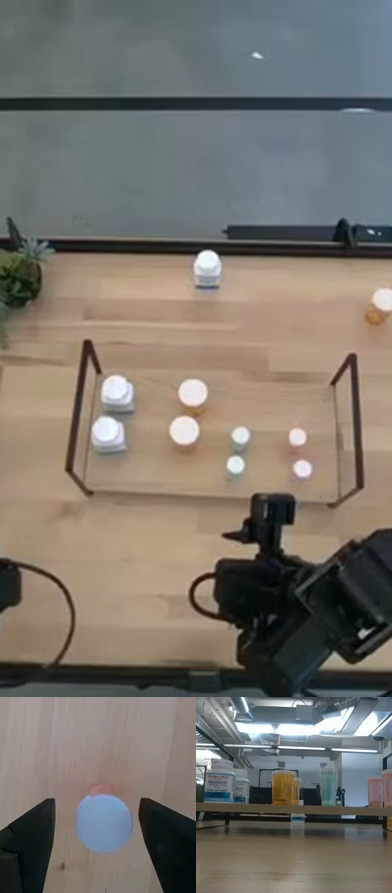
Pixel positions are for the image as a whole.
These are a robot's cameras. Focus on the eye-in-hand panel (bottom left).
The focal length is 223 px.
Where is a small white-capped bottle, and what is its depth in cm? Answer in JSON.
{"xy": [104, 822], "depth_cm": 10.1}
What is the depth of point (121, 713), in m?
0.158
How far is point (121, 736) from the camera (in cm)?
15.9
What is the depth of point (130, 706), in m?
0.157
